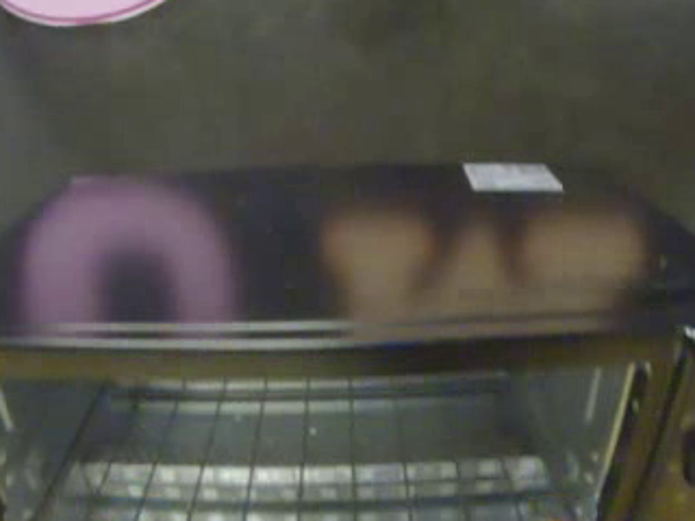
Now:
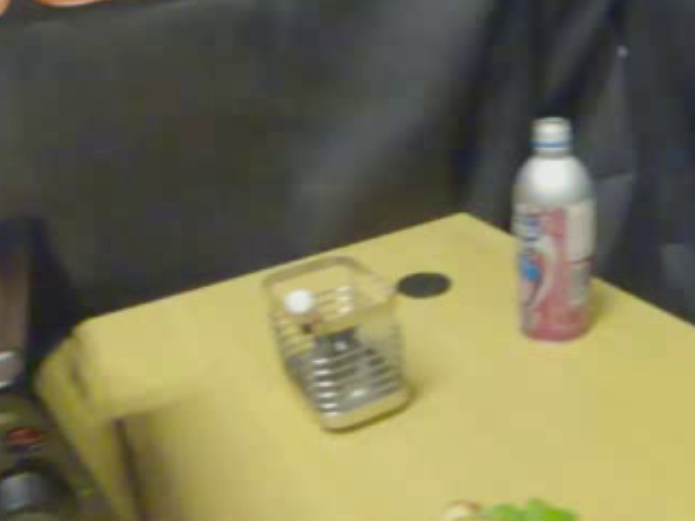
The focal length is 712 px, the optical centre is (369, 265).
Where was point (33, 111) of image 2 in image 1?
[506, 62]
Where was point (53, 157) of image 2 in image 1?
[512, 112]
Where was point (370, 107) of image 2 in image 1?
out of view
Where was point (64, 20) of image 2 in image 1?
out of view
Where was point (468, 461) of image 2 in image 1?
out of view
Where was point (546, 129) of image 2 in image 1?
out of view
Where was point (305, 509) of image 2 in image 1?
out of view
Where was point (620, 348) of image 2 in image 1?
out of view
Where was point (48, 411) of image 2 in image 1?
out of view
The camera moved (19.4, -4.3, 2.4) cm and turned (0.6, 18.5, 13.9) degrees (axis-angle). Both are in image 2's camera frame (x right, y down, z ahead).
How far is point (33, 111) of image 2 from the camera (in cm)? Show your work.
Same point in image 1: (506, 62)
Lens distortion: too large to triangulate
Estimated depth ~ 63.2 cm
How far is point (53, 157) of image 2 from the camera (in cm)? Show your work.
Same point in image 1: (512, 112)
Lens distortion: too large to triangulate
Estimated depth ~ 65.8 cm
